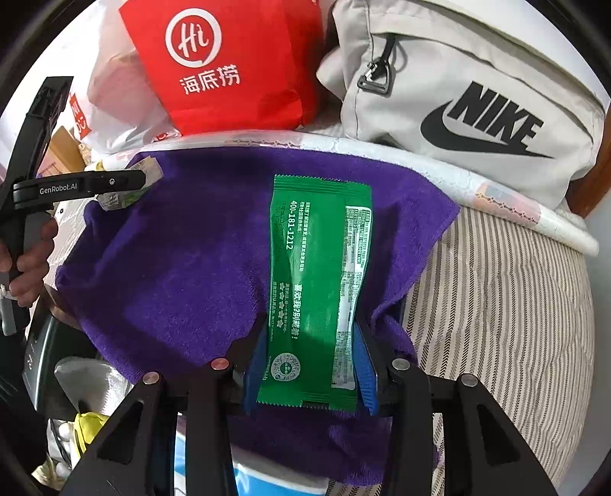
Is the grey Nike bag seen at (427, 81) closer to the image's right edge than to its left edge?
yes
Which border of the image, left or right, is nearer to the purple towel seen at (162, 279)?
left
